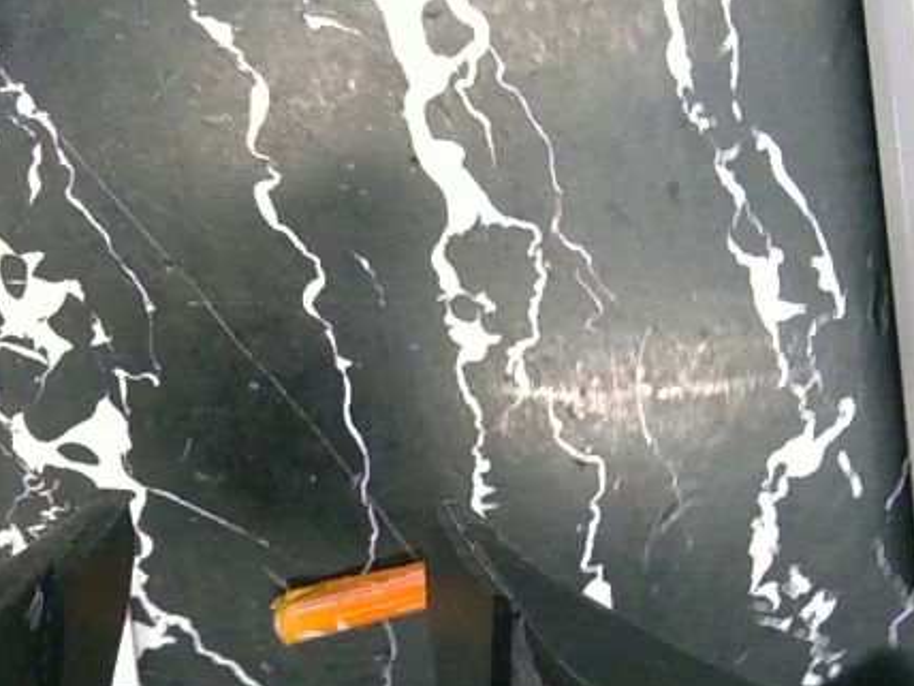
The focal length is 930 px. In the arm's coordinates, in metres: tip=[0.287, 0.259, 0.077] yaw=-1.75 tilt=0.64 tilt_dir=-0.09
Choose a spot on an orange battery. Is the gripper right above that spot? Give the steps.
Orange battery: at (355, 601)
Spot straight below the gripper: (301, 423)
Offset right in the image ≈ 0.012 m
Offset up in the image ≈ -0.040 m
Image right, in the arm's axes = (cos(yaw), sin(yaw)) = (cos(-1.75), sin(-1.75)) = (-0.178, -0.984)
Image up, in the arm's axes = (-sin(yaw), cos(yaw)) = (0.984, -0.178)
Move = offset right × image right + offset up × image up = 0.012 × (-0.178, -0.984) + (-0.040) × (0.984, -0.178) = (-0.041, -0.005) m
Target = tip + move = (0.287, 0.259) + (-0.041, -0.005) = (0.246, 0.254) m
Length of the move = √((-0.041)² + (-0.005)²) = 0.041 m
Lined up (within 0.02 m)? 0.041 ≥ 0.02, so no
